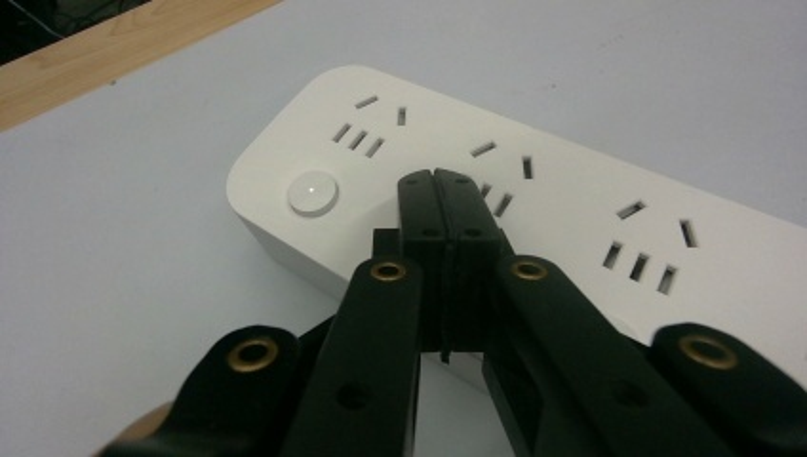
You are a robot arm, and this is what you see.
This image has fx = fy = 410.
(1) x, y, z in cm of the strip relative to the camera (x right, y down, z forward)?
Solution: (4.5, -0.2, 11.1)
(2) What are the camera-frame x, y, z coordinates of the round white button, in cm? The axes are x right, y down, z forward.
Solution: (-2.7, -1.1, 12.4)
